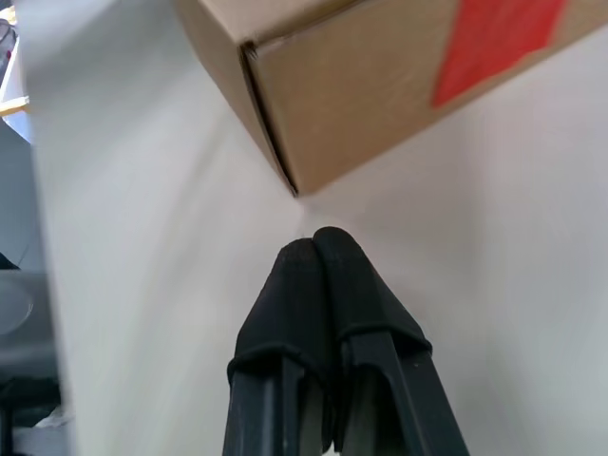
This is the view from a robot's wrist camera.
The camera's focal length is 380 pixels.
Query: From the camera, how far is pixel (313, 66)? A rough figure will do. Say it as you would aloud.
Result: Ninety millimetres
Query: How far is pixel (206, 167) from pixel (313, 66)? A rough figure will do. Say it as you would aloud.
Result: Eighty millimetres
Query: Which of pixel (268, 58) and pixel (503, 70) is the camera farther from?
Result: Pixel (503, 70)
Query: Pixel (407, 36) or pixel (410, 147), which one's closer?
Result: Pixel (407, 36)
